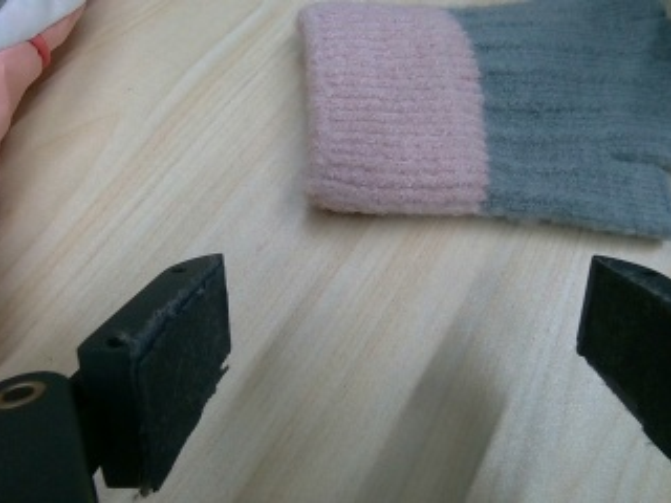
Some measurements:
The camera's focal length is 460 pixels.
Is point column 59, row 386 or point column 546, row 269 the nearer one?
Point column 59, row 386.

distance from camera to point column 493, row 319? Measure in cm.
Around 12.7 cm.

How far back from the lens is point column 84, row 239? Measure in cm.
Around 13.3 cm.

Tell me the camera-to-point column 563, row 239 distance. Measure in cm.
Around 13.8 cm.

